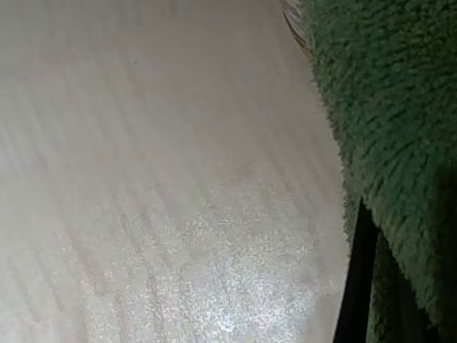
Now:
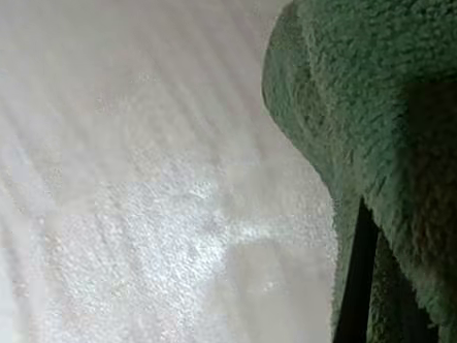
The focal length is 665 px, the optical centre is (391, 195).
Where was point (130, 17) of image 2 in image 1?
[254, 120]
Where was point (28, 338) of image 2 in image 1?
out of view
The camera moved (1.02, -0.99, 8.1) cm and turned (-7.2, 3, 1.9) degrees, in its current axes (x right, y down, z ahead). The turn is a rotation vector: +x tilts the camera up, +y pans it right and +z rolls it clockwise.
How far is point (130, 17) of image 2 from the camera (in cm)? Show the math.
Match in image 1: (254, 120)
Lens distortion: small
With the camera's turn undone = (254, 120) rotated by (7.2, -3, -1.9) degrees = (210, 38)
Shift in x = 210 − 130 = 80 px
Pixels from centre = 210 − 391 = -181 px
Depth = (focal length × move right − pixels from centre × move ahead) / shift = (665 × 1.02 − (-181) × 8.1) / 80 = (678.3 − (-1466.1)) / 80 = 2144.4 / 80 = 26.8 cm
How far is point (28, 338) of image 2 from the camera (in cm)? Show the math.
Match in image 1: out of view, so can't triangulate
Depth ≈ 26.1 cm
